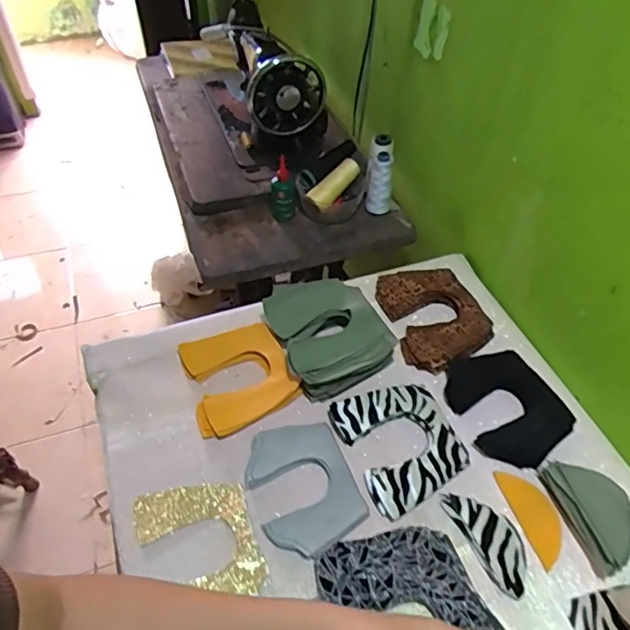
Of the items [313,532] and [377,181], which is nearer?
[313,532]

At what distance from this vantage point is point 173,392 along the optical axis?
0.72m

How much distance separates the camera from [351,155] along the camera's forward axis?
38.70 inches

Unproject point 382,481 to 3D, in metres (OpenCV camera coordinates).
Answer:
(0.078, 0.191, 0.617)

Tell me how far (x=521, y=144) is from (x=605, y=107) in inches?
5.52

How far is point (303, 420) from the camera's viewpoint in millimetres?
701

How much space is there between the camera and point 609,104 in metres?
0.57

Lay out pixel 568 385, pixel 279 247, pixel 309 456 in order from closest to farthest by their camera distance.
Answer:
pixel 309 456 → pixel 568 385 → pixel 279 247

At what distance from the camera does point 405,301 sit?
811 millimetres

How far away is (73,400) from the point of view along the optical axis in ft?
5.00

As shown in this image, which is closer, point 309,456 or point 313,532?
point 313,532

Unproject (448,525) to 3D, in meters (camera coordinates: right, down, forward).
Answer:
(0.149, 0.236, 0.600)

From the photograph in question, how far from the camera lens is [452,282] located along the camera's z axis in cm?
81.7

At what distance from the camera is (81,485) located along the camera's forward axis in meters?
1.35

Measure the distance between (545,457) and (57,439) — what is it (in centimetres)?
126.2

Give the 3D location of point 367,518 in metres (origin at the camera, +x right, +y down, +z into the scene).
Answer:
(0.059, 0.230, 0.607)

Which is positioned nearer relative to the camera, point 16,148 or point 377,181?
point 377,181

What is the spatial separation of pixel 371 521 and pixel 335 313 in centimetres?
28.2

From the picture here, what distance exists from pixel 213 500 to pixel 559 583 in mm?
385

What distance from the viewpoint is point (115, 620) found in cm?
35.1

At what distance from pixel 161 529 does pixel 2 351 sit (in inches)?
51.05

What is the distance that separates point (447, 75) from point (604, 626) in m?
0.77

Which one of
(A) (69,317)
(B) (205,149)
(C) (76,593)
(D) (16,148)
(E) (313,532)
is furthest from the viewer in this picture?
(D) (16,148)
